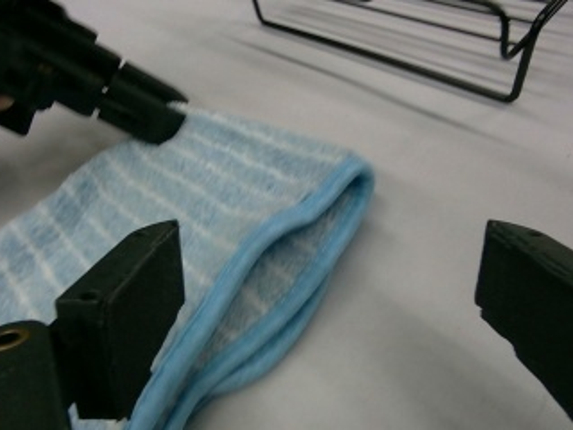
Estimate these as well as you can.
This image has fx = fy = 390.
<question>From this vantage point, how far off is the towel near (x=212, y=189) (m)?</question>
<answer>0.174</answer>
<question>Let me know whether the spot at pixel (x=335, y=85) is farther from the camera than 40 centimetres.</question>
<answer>no</answer>
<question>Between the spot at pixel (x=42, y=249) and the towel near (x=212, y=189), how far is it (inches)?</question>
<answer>3.3</answer>
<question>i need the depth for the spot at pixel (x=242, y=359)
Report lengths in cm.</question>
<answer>13.6</answer>
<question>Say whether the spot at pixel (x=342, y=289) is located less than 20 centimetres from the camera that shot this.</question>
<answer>yes</answer>
